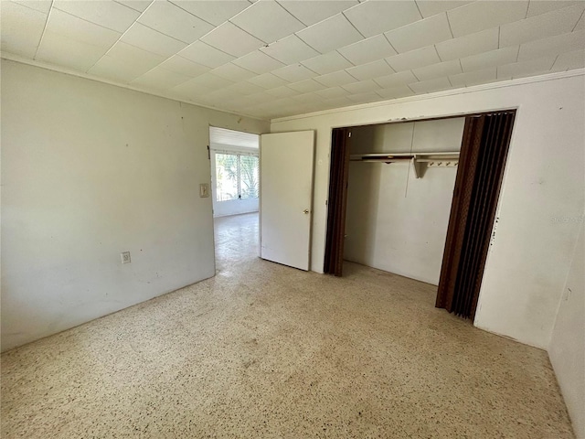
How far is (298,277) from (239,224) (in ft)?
11.9

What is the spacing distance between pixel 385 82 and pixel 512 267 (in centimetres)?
194

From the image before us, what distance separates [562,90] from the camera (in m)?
1.71

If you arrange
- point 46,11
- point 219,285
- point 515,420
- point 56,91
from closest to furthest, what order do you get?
point 46,11 < point 515,420 < point 56,91 < point 219,285

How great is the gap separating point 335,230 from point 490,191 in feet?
5.56

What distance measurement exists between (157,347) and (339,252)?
7.42 ft

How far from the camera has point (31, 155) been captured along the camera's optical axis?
5.80 feet

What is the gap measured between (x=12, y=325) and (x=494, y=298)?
13.3ft

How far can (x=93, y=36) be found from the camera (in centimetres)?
137

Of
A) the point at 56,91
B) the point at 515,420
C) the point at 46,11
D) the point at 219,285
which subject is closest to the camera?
the point at 46,11

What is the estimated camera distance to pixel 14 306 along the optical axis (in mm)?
1798

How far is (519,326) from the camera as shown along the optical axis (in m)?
2.04

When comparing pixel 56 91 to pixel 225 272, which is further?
pixel 225 272

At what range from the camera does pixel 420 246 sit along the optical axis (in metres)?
3.16

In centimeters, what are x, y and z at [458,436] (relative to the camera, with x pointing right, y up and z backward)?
(91, -120, -128)

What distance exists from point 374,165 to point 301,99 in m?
1.53

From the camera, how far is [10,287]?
1.77 meters

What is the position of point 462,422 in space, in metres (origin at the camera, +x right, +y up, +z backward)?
(1.00, -1.19, -1.36)

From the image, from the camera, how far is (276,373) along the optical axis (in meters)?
1.66

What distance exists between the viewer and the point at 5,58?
160 cm

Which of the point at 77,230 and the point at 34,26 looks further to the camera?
the point at 77,230

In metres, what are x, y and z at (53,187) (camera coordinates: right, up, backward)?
(-1.94, 0.26, -1.88)
